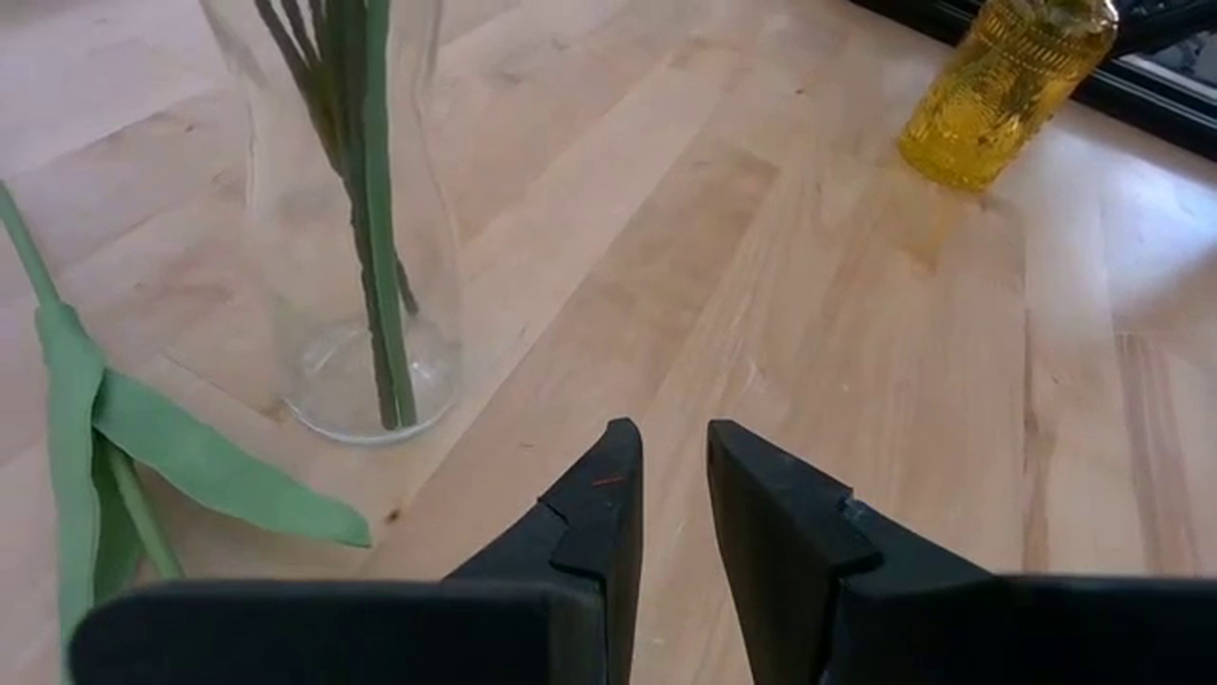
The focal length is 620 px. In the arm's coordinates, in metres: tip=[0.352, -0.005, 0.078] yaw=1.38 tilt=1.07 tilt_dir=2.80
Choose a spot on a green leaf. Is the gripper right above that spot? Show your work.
Green leaf: at (242, 488)
Spot straight below the gripper: (571, 604)
Offset right in the image ≈ -0.088 m
Offset up in the image ≈ 0.016 m
Image right, in the arm's axes = (cos(yaw), sin(yaw)) = (cos(1.38), sin(1.38)) = (0.190, 0.982)
Image up, in the arm's axes = (-sin(yaw), cos(yaw)) = (-0.982, 0.190)
Move = offset right × image right + offset up × image up = -0.088 × (0.190, 0.982) + 0.016 × (-0.982, 0.190) = (-0.032, -0.083) m
New position = tip + move = (0.352, -0.005) + (-0.032, -0.083) = (0.320, -0.088) m
Distance to move = √((-0.032)² + (-0.083)²) = 0.089 m
Lined up (within 0.02 m)? 0.089 ≥ 0.02, so no
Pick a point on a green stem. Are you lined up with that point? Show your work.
Green stem: at (154, 539)
Spot straight below the gripper: (571, 604)
Offset right in the image ≈ -0.104 m
Offset up in the image ≈ 0.003 m
Image right, in the arm's axes = (cos(yaw), sin(yaw)) = (cos(1.38), sin(1.38)) = (0.190, 0.982)
Image up, in the arm's axes = (-sin(yaw), cos(yaw)) = (-0.982, 0.190)
Move = offset right × image right + offset up × image up = -0.104 × (0.190, 0.982) + 0.003 × (-0.982, 0.190) = (-0.023, -0.102) m
New position = tip + move = (0.352, -0.005) + (-0.023, -0.102) = (0.329, -0.107) m
Distance to move = √((-0.023)² + (-0.102)²) = 0.105 m
Lined up (within 0.02 m)? 0.105 ≥ 0.02, so no
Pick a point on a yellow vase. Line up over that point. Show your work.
Yellow vase: at (1037, 44)
Spot straight below the gripper: (571, 604)
Offset right in the image ≈ 0.206 m
Offset up in the image ≈ 0.258 m
Image right, in the arm's axes = (cos(yaw), sin(yaw)) = (cos(1.38), sin(1.38)) = (0.190, 0.982)
Image up, in the arm's axes = (-sin(yaw), cos(yaw)) = (-0.982, 0.190)
Move = offset right × image right + offset up × image up = 0.206 × (0.190, 0.982) + 0.258 × (-0.982, 0.190) = (-0.214, 0.251) m
New position = tip + move = (0.352, -0.005) + (-0.214, 0.251) = (0.138, 0.246) m
Distance to move = √((-0.214)² + 0.251²) = 0.330 m
Lined up to begin with (within 0.02 m)? 0.330 ≥ 0.02, so no
